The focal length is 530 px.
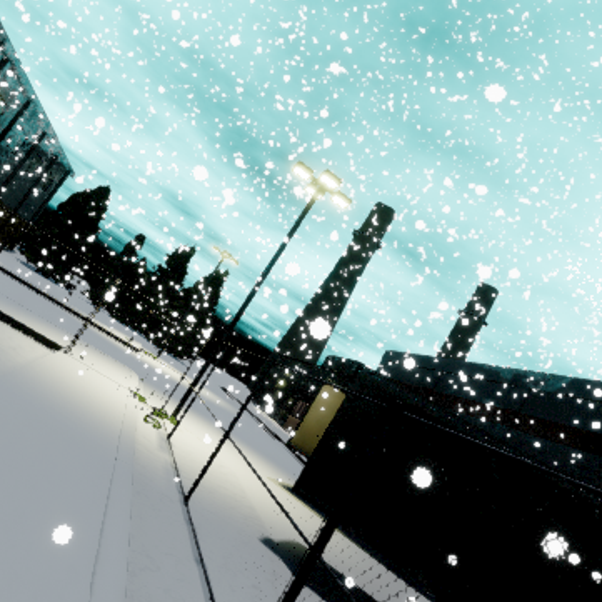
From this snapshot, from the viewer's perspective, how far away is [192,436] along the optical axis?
17510 mm

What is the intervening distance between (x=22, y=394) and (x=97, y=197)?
72.0 meters

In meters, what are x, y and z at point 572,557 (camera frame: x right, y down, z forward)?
(3.96, 3.75, 7.68)

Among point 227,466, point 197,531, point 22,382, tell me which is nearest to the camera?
point 197,531

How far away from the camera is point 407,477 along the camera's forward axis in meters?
9.93

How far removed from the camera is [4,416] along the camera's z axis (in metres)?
8.02

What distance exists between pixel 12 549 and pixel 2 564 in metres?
0.33

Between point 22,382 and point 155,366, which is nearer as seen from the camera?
point 22,382

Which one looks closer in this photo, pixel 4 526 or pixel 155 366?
pixel 4 526

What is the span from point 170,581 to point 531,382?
87.9 ft

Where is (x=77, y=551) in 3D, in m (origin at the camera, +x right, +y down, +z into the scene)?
(-2.25, 2.53, 5.40)

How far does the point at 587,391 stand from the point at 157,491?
74.7 feet

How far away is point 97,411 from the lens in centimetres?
1204

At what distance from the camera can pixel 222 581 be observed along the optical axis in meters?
7.30

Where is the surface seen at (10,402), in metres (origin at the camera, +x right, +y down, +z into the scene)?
(-4.77, 1.69, 8.85)

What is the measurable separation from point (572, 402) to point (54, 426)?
971 inches

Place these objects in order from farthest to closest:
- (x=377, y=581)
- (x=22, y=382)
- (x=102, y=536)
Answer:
(x=377, y=581) > (x=22, y=382) > (x=102, y=536)

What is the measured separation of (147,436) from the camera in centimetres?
1343

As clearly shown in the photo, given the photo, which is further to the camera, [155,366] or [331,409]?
[155,366]

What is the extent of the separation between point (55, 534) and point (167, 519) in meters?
4.32

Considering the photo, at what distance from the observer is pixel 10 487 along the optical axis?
5.89 m

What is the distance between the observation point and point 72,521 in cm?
599

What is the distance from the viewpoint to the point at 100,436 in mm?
10158
